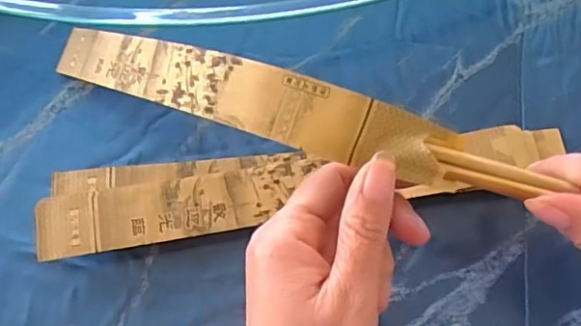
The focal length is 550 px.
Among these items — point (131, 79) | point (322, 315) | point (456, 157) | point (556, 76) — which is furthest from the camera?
point (556, 76)

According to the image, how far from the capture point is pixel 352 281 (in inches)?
8.21

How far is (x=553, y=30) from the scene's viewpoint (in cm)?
34.0

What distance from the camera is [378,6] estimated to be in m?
0.354

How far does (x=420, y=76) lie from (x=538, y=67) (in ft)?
0.235

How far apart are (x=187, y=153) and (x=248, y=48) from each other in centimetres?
7.9

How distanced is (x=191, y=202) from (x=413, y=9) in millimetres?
188

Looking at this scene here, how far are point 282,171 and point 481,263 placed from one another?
11.8cm

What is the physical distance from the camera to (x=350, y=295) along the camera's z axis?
0.679ft

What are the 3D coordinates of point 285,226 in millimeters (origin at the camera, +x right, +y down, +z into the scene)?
(-2, 25, 218)

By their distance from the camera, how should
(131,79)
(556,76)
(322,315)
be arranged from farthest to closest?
1. (556,76)
2. (131,79)
3. (322,315)

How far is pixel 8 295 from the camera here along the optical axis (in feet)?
0.974

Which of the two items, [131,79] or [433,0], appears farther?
[433,0]

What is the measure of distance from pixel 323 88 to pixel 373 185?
4.6 cm

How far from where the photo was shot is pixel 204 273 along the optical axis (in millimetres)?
297

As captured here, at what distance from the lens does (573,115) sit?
0.320m

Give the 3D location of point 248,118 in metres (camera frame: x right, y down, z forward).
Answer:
(-0.018, -0.019, 0.232)

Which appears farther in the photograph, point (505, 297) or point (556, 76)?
point (556, 76)

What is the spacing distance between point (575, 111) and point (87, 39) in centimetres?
29.1

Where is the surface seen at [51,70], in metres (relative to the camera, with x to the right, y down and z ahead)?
(-0.151, -0.058, 0.344)

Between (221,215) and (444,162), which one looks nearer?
(444,162)

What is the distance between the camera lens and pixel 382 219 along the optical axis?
0.216 meters

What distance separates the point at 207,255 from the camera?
29.9 cm
